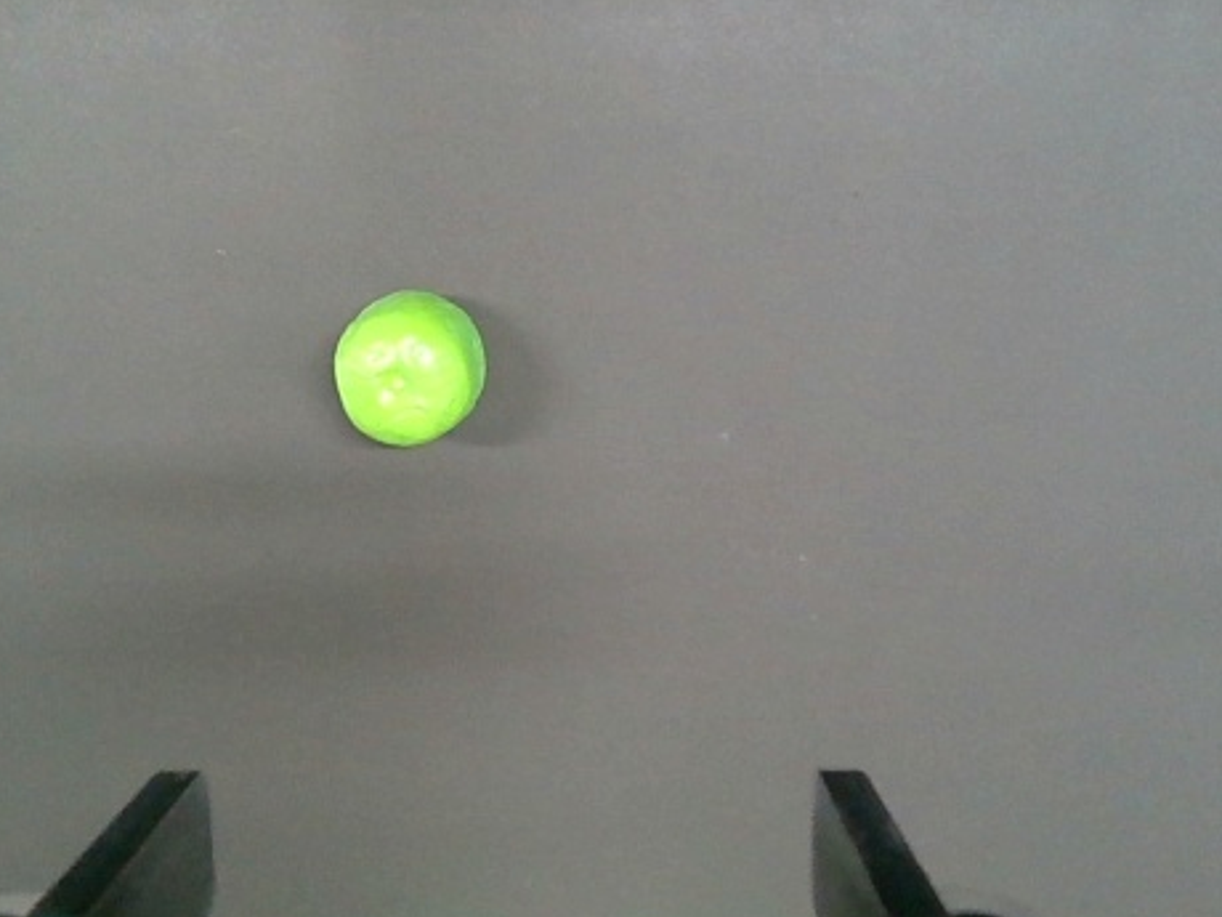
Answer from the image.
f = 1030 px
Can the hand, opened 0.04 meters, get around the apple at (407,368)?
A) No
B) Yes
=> A) No
